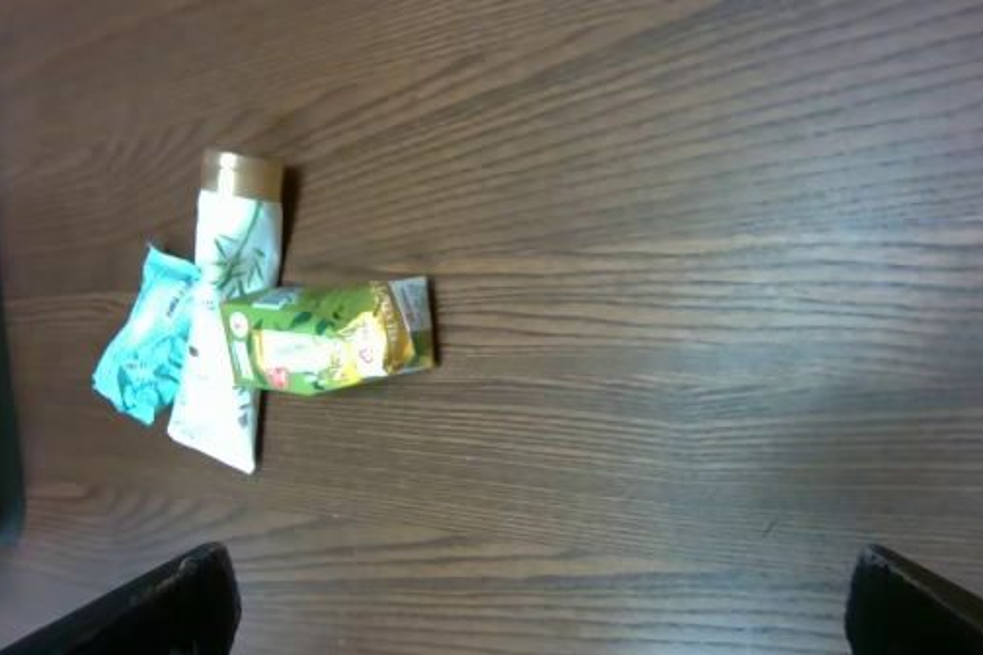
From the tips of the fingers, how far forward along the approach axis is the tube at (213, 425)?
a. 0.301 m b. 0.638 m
a
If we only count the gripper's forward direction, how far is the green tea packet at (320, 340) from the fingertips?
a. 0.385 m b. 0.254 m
b
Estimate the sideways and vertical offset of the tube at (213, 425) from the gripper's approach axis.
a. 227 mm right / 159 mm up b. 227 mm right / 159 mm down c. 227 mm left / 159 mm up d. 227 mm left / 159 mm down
d
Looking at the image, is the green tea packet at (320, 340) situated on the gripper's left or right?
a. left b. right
a
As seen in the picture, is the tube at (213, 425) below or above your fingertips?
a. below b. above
b
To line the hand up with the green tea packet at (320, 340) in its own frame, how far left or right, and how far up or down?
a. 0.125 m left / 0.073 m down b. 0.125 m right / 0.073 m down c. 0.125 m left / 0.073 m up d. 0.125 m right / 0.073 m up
a
